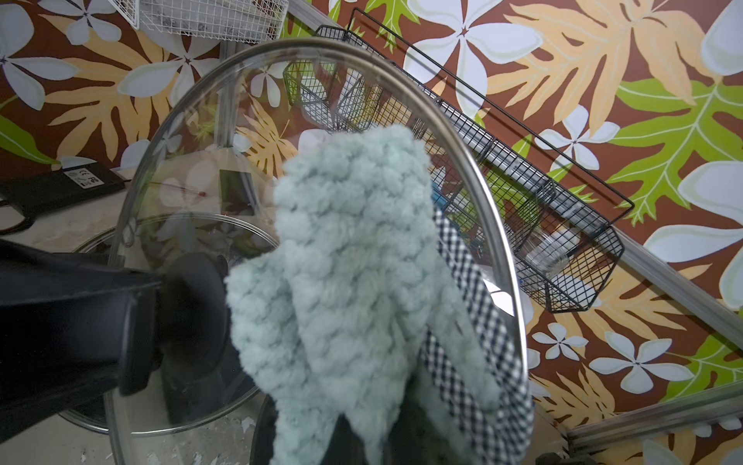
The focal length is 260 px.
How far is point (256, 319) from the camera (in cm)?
8.0
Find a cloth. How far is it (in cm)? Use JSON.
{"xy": [341, 304], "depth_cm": 6.4}
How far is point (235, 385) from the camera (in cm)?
15.0
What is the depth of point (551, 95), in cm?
41.2
